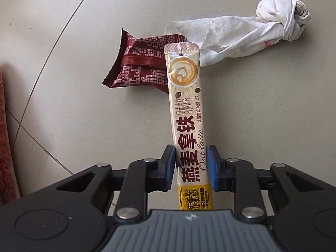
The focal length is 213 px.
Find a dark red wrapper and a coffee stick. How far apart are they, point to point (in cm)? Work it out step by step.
Dark red wrapper: pixel (136, 63), depth ≈ 17.4 cm
Coffee stick: pixel (186, 109), depth ≈ 14.1 cm
Gap across the image ≈ 5.7 cm
Depth gap = 17.4 - 14.1 = 3.3 cm
Distance = sqrt(gap across the image^2 + depth gap^2) = sqrt(5.7^2 + 3.3^2) = 6.6 cm
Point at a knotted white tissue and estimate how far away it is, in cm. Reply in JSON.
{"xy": [249, 32], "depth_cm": 17.7}
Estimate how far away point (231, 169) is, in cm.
10.0
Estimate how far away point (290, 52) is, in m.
0.186
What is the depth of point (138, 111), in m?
0.189
